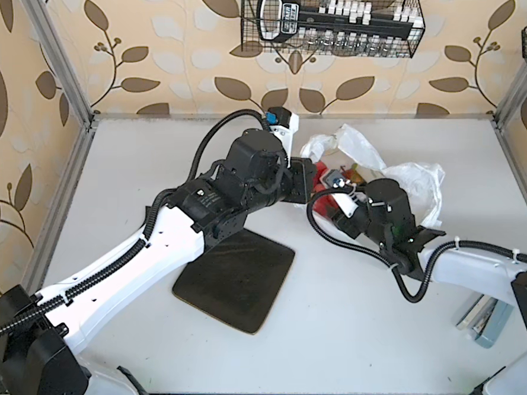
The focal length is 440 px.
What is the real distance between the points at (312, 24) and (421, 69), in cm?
41.6
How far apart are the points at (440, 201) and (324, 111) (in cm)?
58.7
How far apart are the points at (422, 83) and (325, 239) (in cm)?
67.4
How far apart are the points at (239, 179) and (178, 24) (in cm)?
62.1
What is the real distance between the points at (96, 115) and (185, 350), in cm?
72.7
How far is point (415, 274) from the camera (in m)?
0.677
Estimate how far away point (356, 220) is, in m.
0.806
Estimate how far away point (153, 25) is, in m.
1.049
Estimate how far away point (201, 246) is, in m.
0.524
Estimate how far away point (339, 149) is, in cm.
88.0
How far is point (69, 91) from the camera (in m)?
1.189
